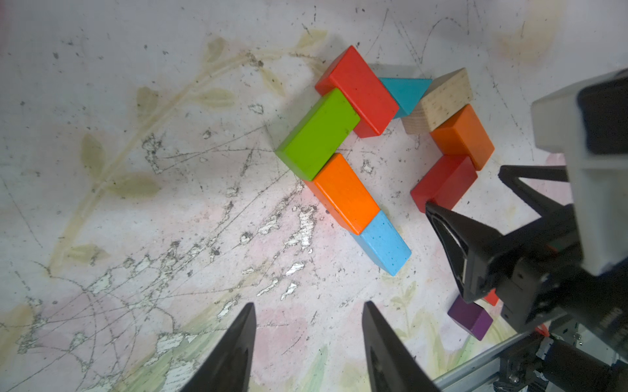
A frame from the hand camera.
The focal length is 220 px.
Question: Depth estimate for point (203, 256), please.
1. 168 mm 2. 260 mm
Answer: 1. 168 mm

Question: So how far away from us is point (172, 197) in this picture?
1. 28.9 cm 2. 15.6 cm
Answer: 2. 15.6 cm

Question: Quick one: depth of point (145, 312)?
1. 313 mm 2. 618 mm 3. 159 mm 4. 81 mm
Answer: 3. 159 mm

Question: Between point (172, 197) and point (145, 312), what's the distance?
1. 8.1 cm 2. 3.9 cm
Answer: 1. 8.1 cm

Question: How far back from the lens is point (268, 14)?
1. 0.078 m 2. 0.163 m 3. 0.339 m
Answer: 2. 0.163 m

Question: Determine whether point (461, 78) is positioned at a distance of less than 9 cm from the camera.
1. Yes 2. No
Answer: 2. No

